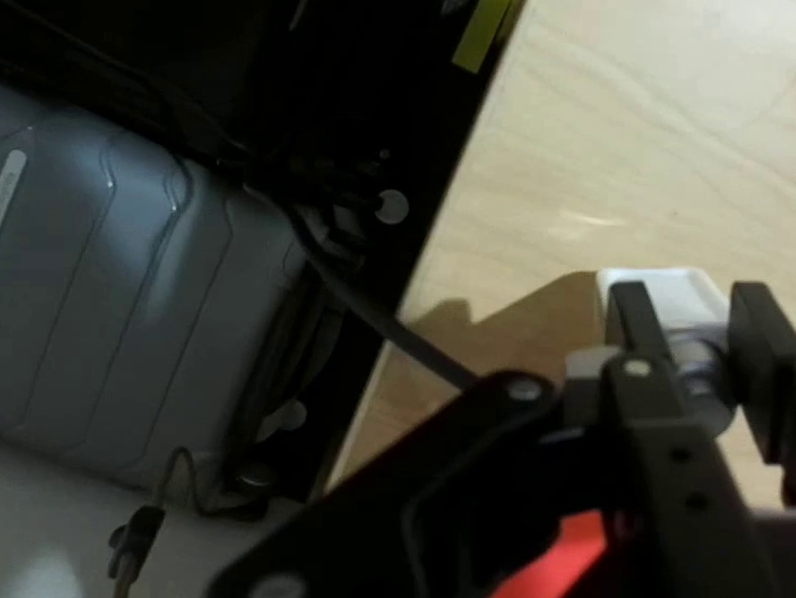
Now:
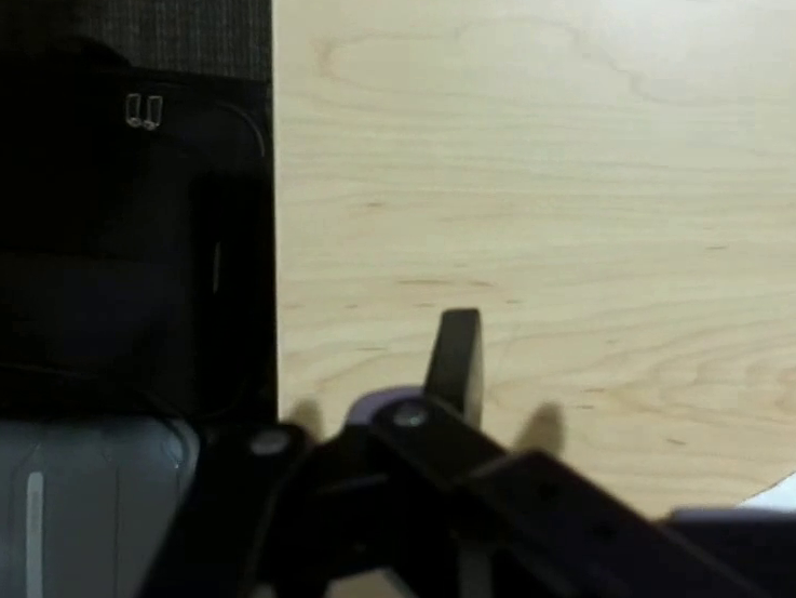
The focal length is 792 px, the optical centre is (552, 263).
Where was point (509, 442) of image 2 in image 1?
[792, 154]
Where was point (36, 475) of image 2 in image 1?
[18, 154]
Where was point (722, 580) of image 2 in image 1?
on the gripper
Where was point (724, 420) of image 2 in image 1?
out of view
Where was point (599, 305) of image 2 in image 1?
out of view
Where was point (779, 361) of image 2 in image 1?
out of view
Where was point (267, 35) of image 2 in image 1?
out of view
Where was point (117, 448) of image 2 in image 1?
[117, 161]
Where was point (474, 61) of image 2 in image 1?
out of view
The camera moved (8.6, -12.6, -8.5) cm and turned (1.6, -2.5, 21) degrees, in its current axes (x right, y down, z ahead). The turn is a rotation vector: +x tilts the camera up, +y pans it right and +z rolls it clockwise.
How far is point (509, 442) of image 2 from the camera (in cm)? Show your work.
In image 1: (792, 154)
Lens distortion: small
With the camera's turn undone = (792, 154) rotated by (-1.6, 2.5, -21) degrees = (776, 89)
Parallax in y = 89 - 442 = -353 px
Pixels from centre = 89 - 263 = -174 px
Depth = (focal length × move down - pixels from centre × move ahead) / parallax = (792 × (-12.6) - (-174) × (-8.5)) / (-353) = (-9979.2 - 1479) / (-353) = -11458.2 / (-353) = 32.5 cm
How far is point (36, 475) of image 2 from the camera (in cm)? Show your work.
In image 1: (18, 154)
Lens distortion: small
With the camera's turn undone = (18, 154) rotated by (-1.6, 2.5, -21) degrees = (67, 365)
Parallax in y = 365 - 475 = -110 px
Pixels from centre = 365 - 263 = 102 px
Depth = (focal length × move down - pixels from centre × move ahead) / parallax = (792 × (-12.6) - 102 × (-8.5)) / (-110) = (-9979.2 - (-867)) / (-110) = -9112.2 / (-110) = 82.8 cm
